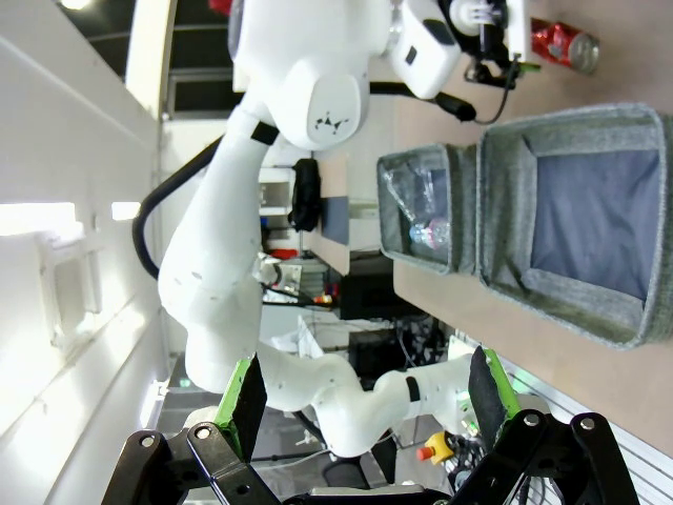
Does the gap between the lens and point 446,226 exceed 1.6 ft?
Yes
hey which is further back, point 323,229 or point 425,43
Point 323,229
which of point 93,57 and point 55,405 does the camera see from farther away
Point 93,57
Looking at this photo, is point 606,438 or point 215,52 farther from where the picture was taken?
Point 215,52
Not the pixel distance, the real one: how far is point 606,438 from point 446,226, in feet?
1.9 ft
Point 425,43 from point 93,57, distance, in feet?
11.1 ft
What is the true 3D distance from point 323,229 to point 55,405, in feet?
7.0 ft
